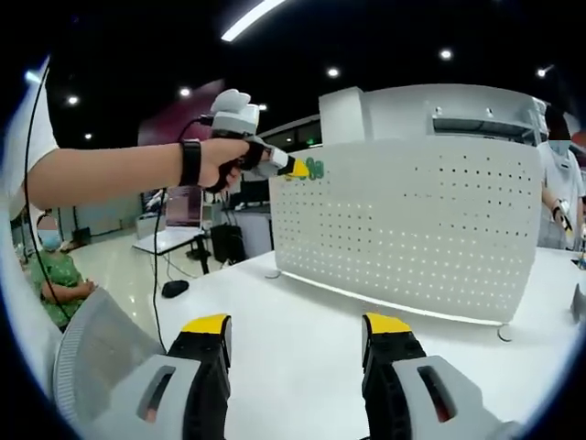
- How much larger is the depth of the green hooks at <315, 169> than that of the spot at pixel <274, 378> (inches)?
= 9.1
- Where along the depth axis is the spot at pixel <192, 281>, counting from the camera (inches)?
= 22.5
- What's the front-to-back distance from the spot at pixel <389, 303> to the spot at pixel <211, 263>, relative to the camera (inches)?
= 95.1
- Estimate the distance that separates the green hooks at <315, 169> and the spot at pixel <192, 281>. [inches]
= 20.8
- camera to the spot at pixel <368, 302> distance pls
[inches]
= 16.6
